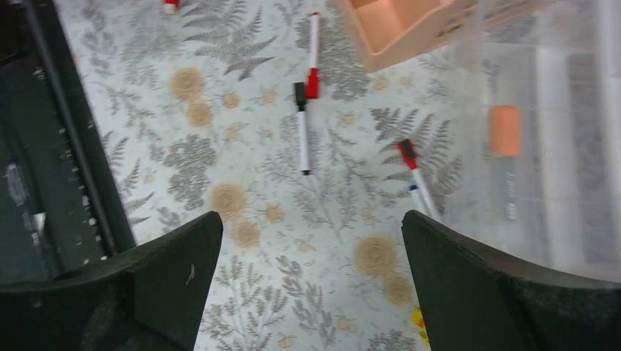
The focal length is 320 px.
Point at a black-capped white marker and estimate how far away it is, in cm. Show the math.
Position in the image: (298, 85)
Edges: (299, 83), (307, 174)
Size in pixels = √((307 − 299)² + (174 − 83)²) = 91 px
True size ≈ 10.3 cm
Depth = focal length × true size ÷ size in pixels = 320 × 10.3 ÷ 91 = 36.2 cm
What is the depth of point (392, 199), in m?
0.346
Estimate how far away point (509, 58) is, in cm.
36.6
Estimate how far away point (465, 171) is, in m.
0.350
